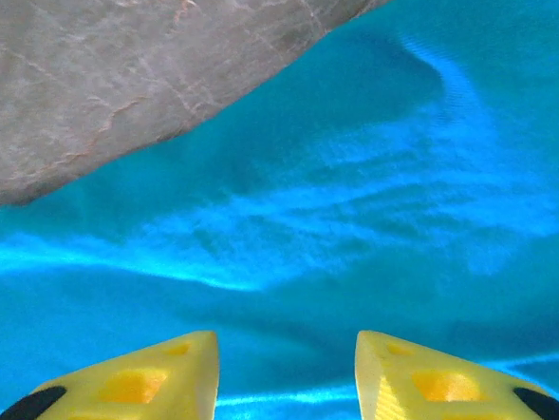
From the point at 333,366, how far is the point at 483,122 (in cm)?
9.9

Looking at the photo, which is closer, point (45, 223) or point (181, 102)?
point (181, 102)

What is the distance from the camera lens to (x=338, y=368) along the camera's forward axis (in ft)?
0.460

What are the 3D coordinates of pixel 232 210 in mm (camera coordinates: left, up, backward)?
(15, 0, -123)

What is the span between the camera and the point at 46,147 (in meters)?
0.133

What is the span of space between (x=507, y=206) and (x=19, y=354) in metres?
0.203

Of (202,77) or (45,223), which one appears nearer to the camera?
(202,77)

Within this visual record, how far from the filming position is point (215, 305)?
5.53 inches

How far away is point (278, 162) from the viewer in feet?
0.372

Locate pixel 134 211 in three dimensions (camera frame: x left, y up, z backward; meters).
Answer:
(0.050, 0.000, -0.130)

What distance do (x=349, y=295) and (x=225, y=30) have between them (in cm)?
9.3

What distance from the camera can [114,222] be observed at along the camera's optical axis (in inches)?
5.20

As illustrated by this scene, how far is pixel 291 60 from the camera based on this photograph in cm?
10.4

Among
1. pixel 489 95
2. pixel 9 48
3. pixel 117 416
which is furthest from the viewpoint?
pixel 9 48

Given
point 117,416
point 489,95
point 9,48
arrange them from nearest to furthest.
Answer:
point 117,416
point 489,95
point 9,48

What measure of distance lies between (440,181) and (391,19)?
4.7 centimetres

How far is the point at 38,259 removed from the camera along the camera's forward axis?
143 millimetres

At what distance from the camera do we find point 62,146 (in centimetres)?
13.1

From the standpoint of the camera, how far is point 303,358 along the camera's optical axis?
0.141 m

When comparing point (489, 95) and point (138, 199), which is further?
point (138, 199)

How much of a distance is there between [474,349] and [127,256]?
0.129m

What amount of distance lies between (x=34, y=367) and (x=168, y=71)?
146 millimetres

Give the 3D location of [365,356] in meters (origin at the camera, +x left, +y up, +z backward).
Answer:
(-0.019, -0.033, -0.083)
